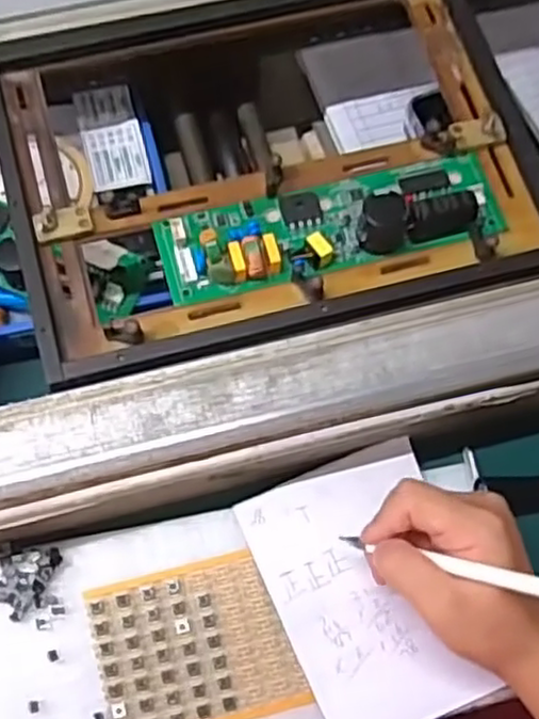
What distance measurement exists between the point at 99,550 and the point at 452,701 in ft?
0.661

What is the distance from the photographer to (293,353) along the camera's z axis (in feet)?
1.276

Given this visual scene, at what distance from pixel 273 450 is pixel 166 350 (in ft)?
0.261

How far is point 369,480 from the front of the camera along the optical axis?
408 mm

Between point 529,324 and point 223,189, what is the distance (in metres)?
0.187

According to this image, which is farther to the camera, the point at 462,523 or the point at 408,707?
the point at 408,707

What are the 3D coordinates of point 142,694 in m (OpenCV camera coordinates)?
(-0.066, 0.173, 0.360)

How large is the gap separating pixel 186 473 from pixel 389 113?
35.7cm

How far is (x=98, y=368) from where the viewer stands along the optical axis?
38.4 cm

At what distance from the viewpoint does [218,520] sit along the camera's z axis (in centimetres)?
39.9

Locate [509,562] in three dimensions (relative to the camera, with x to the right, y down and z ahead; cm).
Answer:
(10.5, 8.9, 31.8)

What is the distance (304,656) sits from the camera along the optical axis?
1.221 feet

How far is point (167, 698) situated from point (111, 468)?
0.405ft

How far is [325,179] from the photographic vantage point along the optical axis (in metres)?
0.445

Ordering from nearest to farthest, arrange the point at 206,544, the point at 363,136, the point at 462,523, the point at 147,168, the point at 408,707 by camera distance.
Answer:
the point at 462,523 < the point at 408,707 < the point at 206,544 < the point at 147,168 < the point at 363,136

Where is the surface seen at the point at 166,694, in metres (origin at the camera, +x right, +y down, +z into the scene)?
(-0.053, 0.173, 0.361)

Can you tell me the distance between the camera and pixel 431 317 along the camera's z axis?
0.395 m

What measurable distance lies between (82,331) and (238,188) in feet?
0.407

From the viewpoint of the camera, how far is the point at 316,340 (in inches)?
15.46

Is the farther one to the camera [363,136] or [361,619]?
[363,136]

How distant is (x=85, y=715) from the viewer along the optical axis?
35.5 centimetres

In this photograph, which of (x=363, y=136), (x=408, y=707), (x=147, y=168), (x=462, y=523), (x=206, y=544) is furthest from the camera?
(x=363, y=136)
